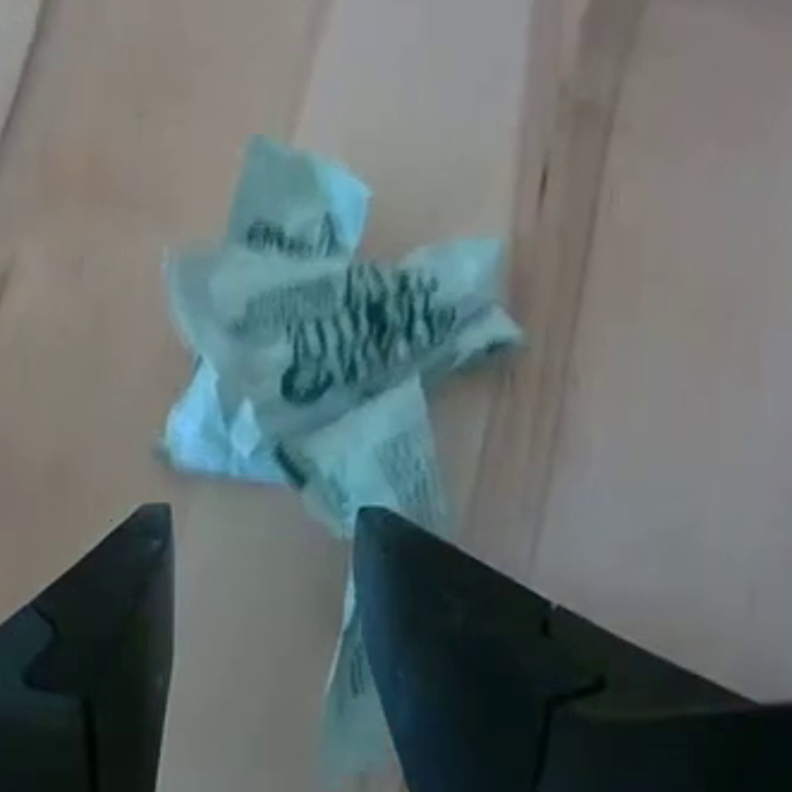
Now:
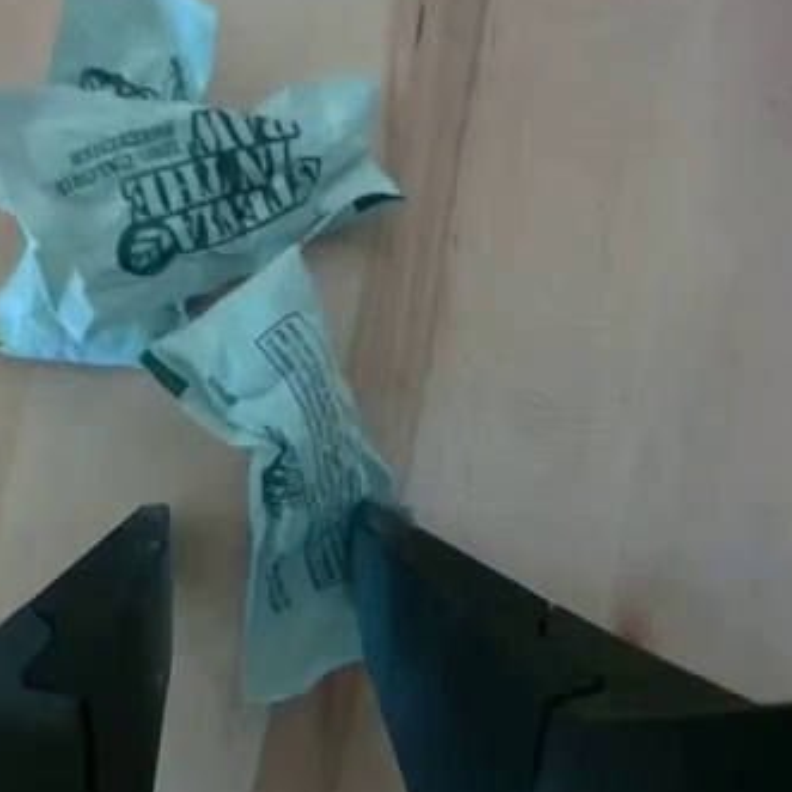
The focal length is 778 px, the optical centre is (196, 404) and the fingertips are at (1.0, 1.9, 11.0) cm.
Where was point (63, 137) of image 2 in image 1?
[241, 288]
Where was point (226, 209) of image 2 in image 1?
[373, 350]
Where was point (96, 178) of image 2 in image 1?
[267, 322]
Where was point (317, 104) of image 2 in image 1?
[453, 259]
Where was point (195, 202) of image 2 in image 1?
[348, 344]
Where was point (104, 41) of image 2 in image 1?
[270, 200]
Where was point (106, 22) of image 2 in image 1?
[274, 187]
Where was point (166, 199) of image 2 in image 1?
[324, 342]
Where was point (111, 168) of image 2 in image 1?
[279, 314]
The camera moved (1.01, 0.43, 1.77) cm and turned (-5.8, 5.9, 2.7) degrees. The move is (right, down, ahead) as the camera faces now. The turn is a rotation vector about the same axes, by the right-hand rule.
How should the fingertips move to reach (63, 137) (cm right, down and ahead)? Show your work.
Match in image 1: (241, 288)
Lens distortion: small
Corrected for the turn = (241, 288) rotated by (5.8, -5.9, -2.7) degrees = (153, 206)
Disparity in x = 153 - 63 = 90 px
Pixels from centre = 153 - 196 = -43 px
Depth = (focal length · move right - pixels from centre · move ahead) / disparity = (778 · 1.01 - (-43) · 1.77) / 90 = (785.78 - (-76.11)) / 90 = 861.89 / 90 = 9.6 cm
Right of the camera = (x - centre x) · depth / focal length = (63 - 196) · 9.6 / 778 = -1.6 cm
Down from the camera = (y - centre y) · depth / focal length = (137 - 404) · 9.6 / 778 = -3.3 cm
Offset = (right, down, depth) - fingertips = (-1.6, -3.3, 9.6) - (1.0, 1.9, 11.0) = (-2.6, -5.2, -1.4) cm
Would the fingertips close on that exact spot? no
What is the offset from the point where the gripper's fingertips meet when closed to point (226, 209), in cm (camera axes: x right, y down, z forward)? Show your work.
Match in image 1: (373, 350)
Lens distortion: small
Corrected for the turn = (373, 350) rotated by (5.8, -5.9, -2.7) degrees = (287, 265)
Disparity in x = 287 - 226 = 61 px
Pixels from centre = 287 - 196 = 91 px
Depth = (focal length · move right - pixels from centre · move ahead) / disparity = (778 · 1.01 - 91 · 1.77) / 61 = (785.78 - 161.07) / 61 = 624.71 / 61 = 10.2 cm
Right of the camera = (x - centre x) · depth / focal length = (226 - 196) · 10.2 / 778 = 0.4 cm
Down from the camera = (y - centre y) · depth / focal length = (209 - 404) · 10.2 / 778 = -2.6 cm
Offset = (right, down, depth) - fingertips = (0.4, -2.6, 10.2) - (1.0, 1.9, 11.0) = (-0.6, -4.5, -0.8) cm
Would the fingertips close on that exact spot? no
